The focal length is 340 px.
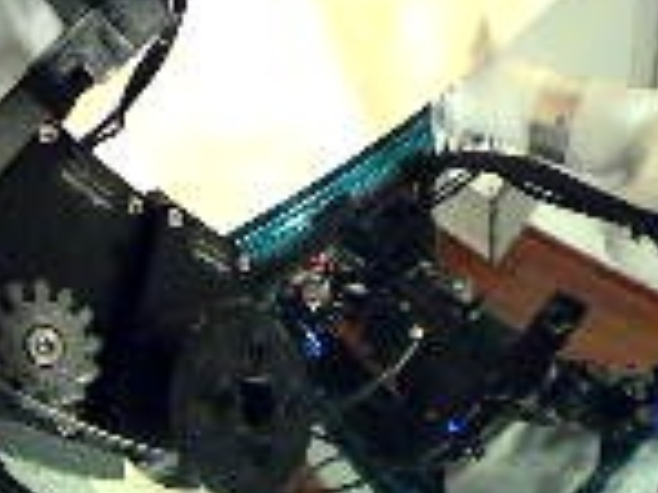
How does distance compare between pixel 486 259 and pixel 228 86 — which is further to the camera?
pixel 486 259

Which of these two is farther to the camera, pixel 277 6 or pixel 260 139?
pixel 260 139

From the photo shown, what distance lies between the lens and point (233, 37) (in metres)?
0.17

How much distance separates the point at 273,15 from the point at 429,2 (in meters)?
0.16

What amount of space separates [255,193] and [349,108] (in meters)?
0.10

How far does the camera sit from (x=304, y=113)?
235mm

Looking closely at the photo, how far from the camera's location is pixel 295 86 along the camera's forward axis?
0.708ft

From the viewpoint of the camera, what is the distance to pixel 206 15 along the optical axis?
0.493 ft

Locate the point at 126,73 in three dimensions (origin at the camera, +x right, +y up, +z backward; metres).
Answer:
(-0.114, 0.085, -0.150)

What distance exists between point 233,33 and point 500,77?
30.4cm

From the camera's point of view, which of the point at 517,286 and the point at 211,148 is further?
the point at 517,286

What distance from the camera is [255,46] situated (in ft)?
0.59

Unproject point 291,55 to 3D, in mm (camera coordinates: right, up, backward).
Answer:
(-23, 122, -198)

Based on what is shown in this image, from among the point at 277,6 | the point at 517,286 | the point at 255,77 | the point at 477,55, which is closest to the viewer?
the point at 277,6

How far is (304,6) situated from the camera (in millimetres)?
179

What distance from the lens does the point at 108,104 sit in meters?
0.16

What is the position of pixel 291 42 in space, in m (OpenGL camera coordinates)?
(-0.023, 0.129, -0.191)

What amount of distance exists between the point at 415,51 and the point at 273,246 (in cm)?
24.7

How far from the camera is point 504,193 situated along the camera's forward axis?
1074 millimetres

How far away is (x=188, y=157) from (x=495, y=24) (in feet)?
1.17

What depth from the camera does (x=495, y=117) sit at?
1.149ft

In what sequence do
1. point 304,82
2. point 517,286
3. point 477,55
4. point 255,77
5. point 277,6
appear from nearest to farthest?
point 277,6, point 255,77, point 304,82, point 477,55, point 517,286

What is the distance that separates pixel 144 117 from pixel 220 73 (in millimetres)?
55
